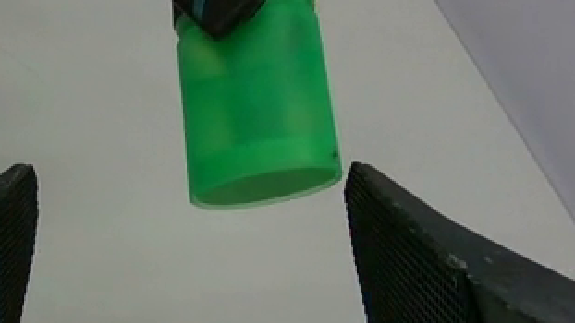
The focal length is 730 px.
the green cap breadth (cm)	2.5
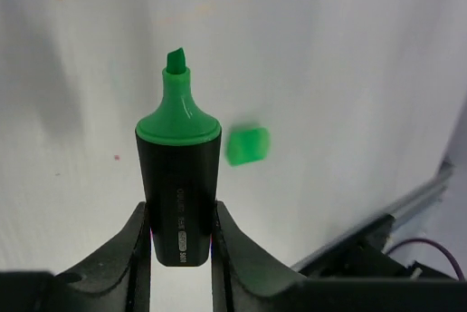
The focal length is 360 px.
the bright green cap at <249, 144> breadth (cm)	2.4
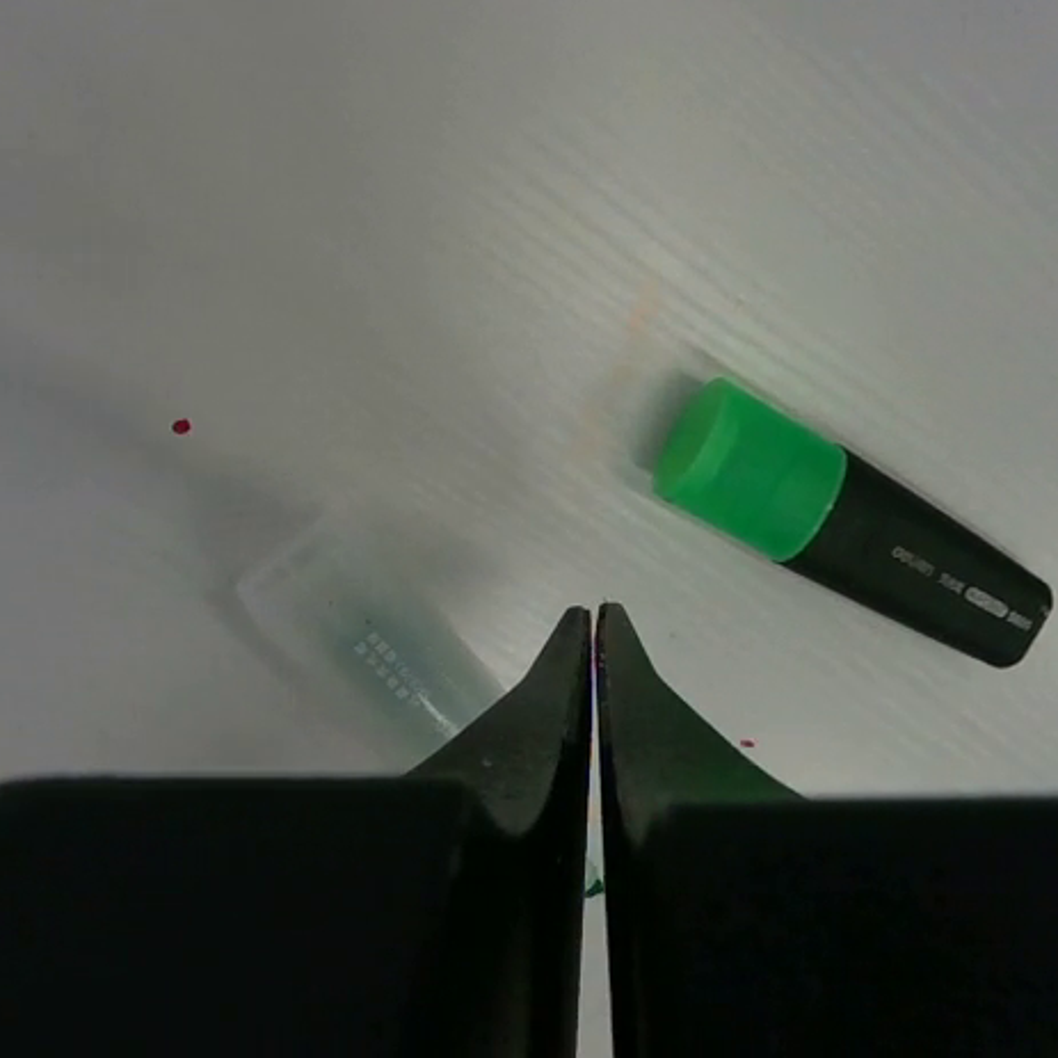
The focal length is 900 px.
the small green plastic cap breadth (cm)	3.6
